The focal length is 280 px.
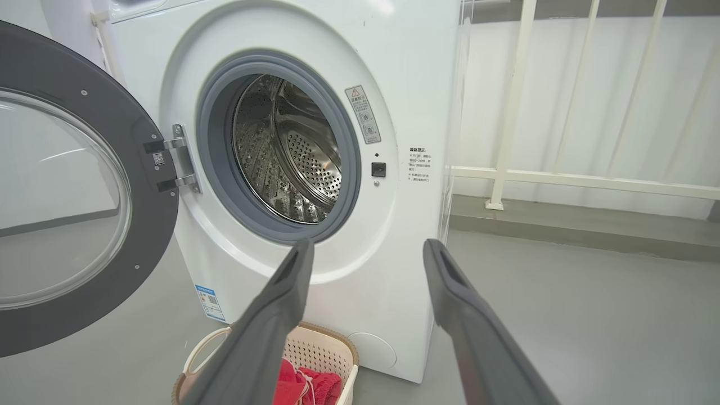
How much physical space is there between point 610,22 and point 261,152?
50.79 inches

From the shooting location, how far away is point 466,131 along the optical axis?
1.213 metres

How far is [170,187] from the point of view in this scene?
1.751 ft

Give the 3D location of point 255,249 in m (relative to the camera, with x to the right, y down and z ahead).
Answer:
(-0.224, 0.049, 0.597)

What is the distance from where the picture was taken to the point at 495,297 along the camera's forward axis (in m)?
0.848

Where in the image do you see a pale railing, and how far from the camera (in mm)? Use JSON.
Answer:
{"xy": [561, 178], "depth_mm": 1136}

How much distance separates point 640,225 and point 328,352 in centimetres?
131.5

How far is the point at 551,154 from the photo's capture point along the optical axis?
114.4 cm

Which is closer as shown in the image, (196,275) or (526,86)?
(196,275)

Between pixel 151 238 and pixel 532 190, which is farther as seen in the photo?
pixel 532 190

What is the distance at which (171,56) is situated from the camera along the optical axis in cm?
45.1

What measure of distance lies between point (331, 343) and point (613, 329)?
0.760 m

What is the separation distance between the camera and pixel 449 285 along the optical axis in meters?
0.081

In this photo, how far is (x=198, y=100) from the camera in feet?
1.612

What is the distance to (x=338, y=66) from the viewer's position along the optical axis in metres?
0.380

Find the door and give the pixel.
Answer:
(68, 197)

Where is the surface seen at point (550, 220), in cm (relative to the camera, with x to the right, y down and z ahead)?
(79.8, -2.6, 112.5)

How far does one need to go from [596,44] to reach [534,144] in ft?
1.290

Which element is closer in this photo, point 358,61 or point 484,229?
point 358,61
